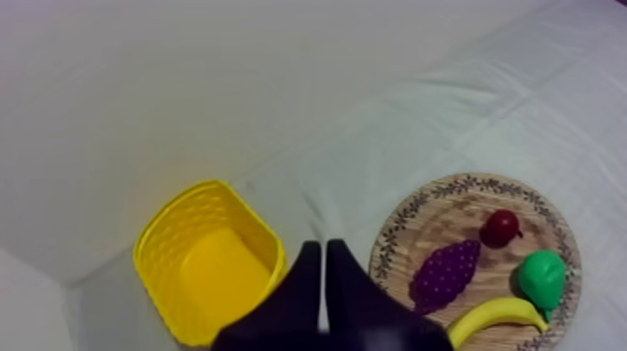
The Euclidean distance from the spot at pixel column 39, row 104 to the board at column 449, row 210 measures 64.7 cm.
A string stretched from the basket at column 159, row 272 to the grapes at column 445, row 273 would measure 42.8 cm.
From the camera's viewpoint, the closer of the grapes at column 445, row 273 and the spot at pixel column 267, row 166 is the grapes at column 445, row 273.
